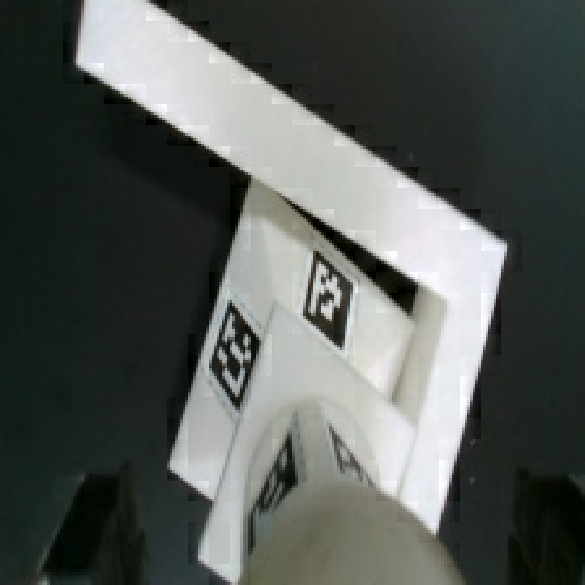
Determine whether point (131,189) is located at a distance greater than 100 mm from the camera. Reply YES or NO. -> YES
What's the distance to point (343,312) from the camera position, in millimeters? -> 180
Estimate the camera's range to point (19,87). Give it in millimeters. -> 172
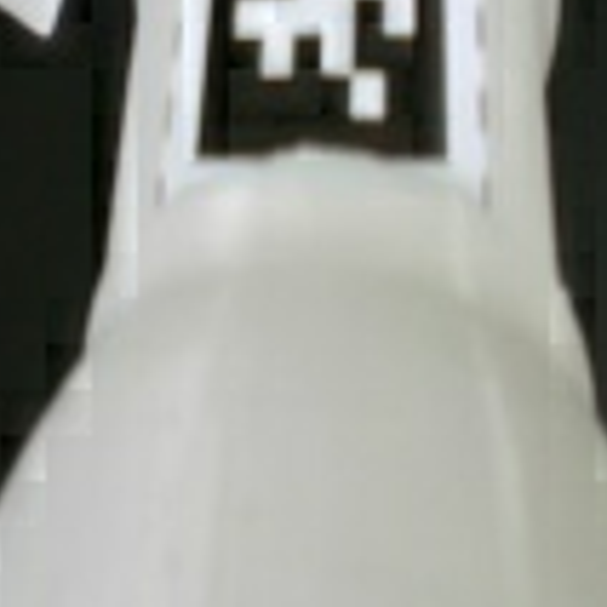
Determine whether point (100,71) is located at a distance greater than 110 mm from the camera. Reply YES or NO. -> YES
What's the distance to point (65,60) from the camera position, in millimeters? -> 209
Estimate the camera's range to point (604,397). Give it in millimeters. -> 228
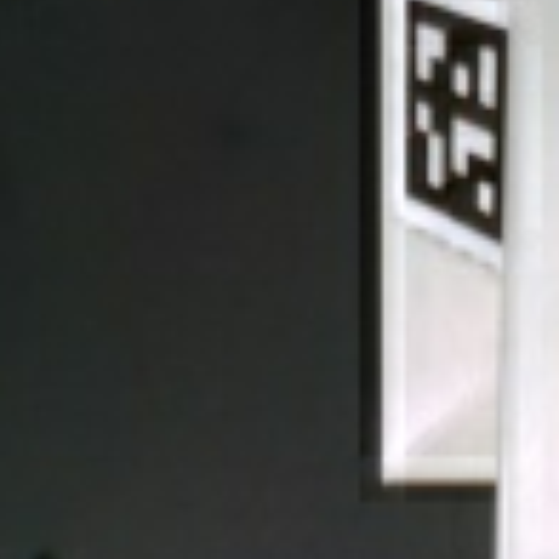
Determine whether point (2,539) is located at a distance greater than 100 mm from the camera. Reply YES or NO. -> YES
What's the distance to point (2,305) from the camera position, in millimeters? -> 180
Estimate the camera's range to point (550,168). Give it in millimeters. -> 98
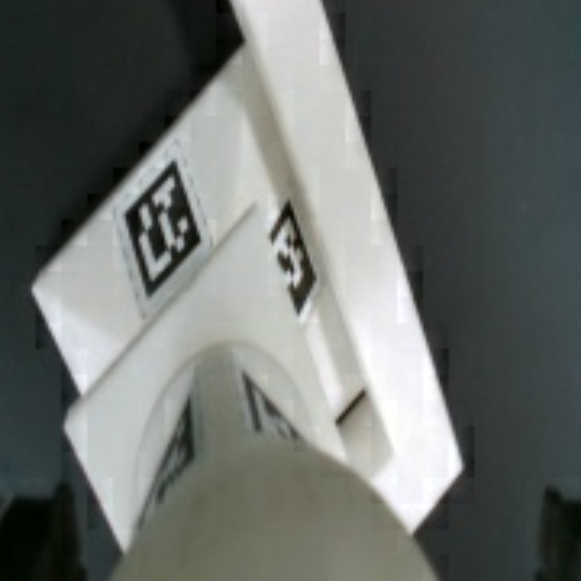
Determine whether point (314,46) is located at a distance greater than 300 mm from the camera. Reply YES or NO. -> NO
What's the distance to point (43,40) from the camera position, in millimeters? -> 164
Estimate the camera's range to point (363,221). Give it in millimeters. -> 163
